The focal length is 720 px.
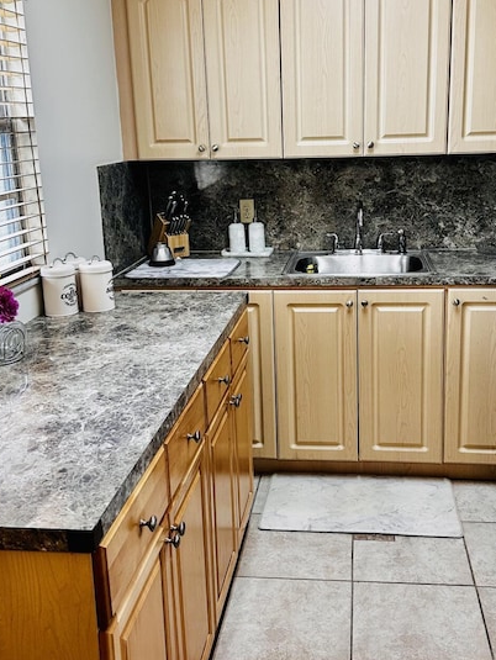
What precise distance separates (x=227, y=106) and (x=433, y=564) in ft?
6.46

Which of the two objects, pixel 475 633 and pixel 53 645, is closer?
pixel 53 645

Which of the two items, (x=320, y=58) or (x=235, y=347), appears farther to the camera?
(x=320, y=58)

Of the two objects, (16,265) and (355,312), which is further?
(355,312)

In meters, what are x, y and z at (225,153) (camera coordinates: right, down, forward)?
(-0.10, -0.76, 3.05)

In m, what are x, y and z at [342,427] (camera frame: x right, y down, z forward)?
(0.40, 0.41, 3.04)

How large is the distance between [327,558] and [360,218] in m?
1.54

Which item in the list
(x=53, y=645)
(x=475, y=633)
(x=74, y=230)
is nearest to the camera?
(x=53, y=645)

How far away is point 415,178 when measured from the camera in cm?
327

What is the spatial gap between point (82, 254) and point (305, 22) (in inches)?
51.4

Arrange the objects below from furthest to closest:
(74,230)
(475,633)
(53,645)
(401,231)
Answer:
(401,231), (74,230), (475,633), (53,645)

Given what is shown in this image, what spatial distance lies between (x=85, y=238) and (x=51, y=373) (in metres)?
1.02

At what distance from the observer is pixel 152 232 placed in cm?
328

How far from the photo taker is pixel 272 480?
3136mm

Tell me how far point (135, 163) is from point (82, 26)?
2.62 feet

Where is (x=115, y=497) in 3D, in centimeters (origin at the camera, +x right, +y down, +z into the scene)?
(-22, 28, 123)

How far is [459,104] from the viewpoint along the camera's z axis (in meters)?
2.86

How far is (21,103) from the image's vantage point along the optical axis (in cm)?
223

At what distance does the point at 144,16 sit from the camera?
2.96 m

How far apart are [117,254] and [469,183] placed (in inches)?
64.1

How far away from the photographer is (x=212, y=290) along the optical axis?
9.43 feet

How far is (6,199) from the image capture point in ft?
7.39

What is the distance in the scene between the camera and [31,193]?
234 cm
